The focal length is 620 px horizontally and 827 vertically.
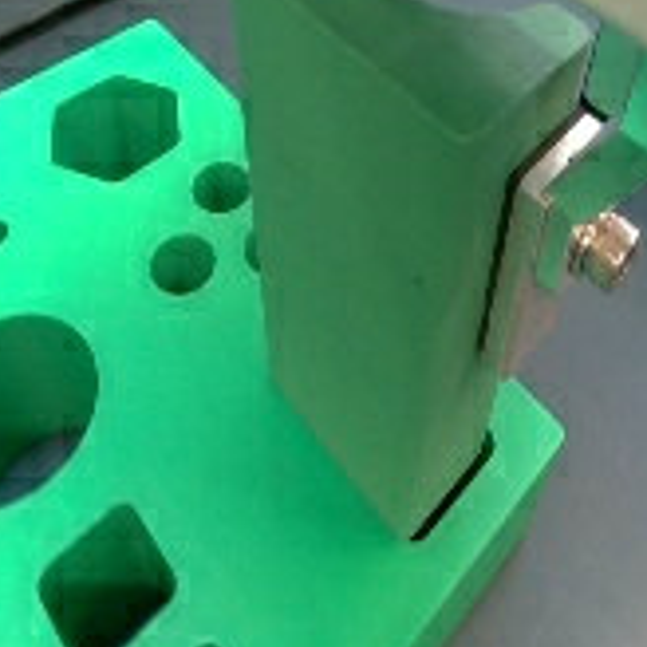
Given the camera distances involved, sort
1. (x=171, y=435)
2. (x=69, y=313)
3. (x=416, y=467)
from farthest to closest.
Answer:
(x=69, y=313), (x=171, y=435), (x=416, y=467)

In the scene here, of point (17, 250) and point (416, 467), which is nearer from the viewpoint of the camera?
point (416, 467)

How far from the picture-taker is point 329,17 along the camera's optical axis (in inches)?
4.19

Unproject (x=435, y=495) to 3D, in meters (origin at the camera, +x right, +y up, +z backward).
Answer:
(0.029, -0.033, -0.157)

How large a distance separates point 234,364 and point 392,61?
107 millimetres

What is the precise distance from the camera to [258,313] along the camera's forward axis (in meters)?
0.201

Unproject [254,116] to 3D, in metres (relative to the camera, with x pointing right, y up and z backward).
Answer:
(-0.014, 0.033, -0.133)

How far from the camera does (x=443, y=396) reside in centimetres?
12.9

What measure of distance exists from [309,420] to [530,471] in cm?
6.4

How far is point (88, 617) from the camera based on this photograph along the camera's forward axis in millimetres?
180

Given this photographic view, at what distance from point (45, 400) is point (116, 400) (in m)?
0.055

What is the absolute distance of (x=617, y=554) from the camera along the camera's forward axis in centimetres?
21.2

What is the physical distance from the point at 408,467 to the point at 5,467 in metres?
0.158

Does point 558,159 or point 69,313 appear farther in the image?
point 69,313

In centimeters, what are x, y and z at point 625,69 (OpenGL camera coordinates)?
(4.6, 2.9, -9.2)

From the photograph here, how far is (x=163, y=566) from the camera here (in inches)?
6.47

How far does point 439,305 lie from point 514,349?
2.2cm

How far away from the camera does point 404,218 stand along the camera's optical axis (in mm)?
109

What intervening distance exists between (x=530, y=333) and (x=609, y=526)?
0.404ft

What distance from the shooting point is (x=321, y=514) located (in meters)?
0.166

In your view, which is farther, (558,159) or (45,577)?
(45,577)

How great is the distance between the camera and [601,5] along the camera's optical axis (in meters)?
0.067

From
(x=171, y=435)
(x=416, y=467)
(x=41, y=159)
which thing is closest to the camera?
(x=416, y=467)
